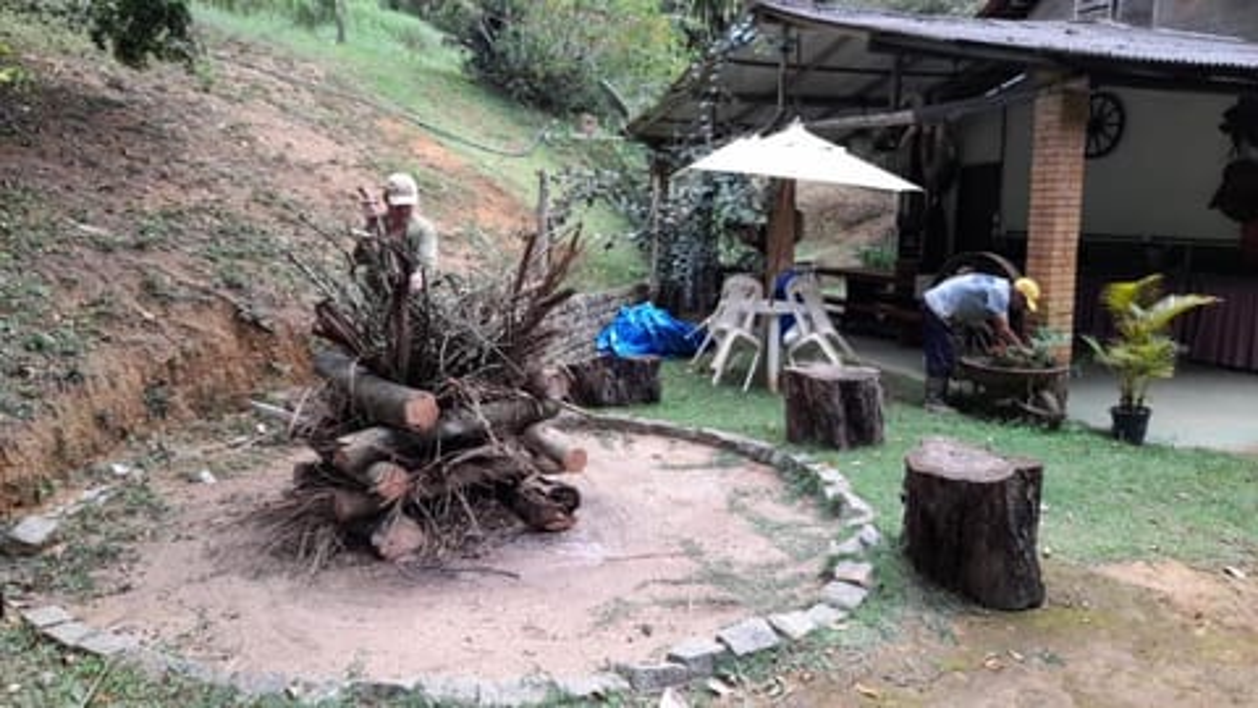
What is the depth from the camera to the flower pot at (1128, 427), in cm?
660.2
